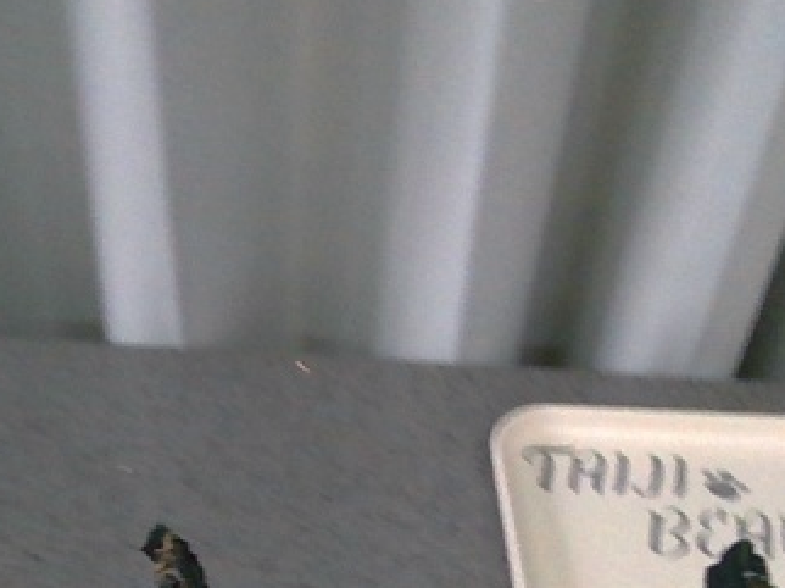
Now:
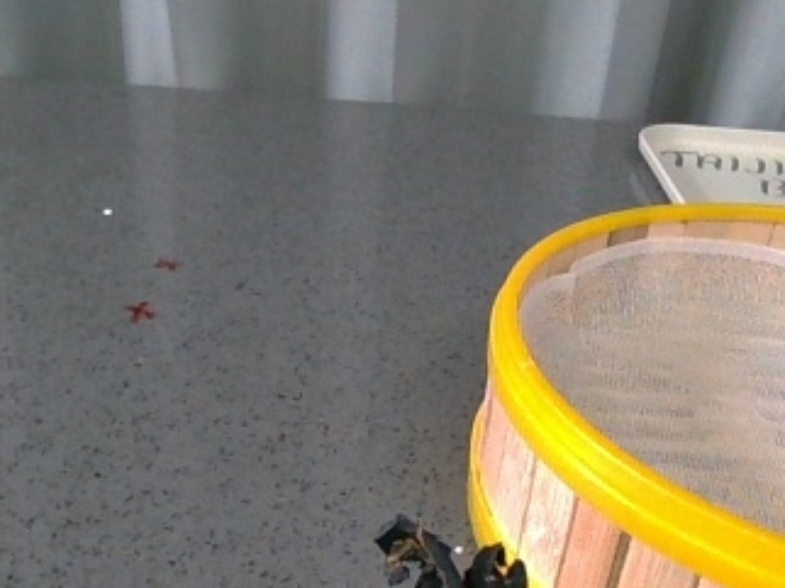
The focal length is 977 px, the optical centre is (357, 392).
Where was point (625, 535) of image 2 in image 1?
out of view
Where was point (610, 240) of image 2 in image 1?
out of view
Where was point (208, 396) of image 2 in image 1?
out of view
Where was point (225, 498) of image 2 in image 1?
out of view
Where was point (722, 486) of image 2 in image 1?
out of view
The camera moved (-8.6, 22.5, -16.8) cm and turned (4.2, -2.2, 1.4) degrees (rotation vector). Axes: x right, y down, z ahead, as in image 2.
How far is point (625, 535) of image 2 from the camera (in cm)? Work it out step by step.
Same point in image 1: out of view, so can't triangulate
Depth by eye ≈ 22.6 cm
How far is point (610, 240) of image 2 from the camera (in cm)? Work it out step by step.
Same point in image 1: out of view, so can't triangulate
Depth by eye ≈ 35.1 cm
